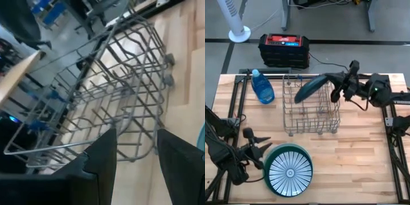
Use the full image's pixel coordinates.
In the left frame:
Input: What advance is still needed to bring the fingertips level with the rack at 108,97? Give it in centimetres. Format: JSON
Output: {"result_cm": 40.4}
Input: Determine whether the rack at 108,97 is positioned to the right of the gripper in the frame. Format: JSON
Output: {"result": false}
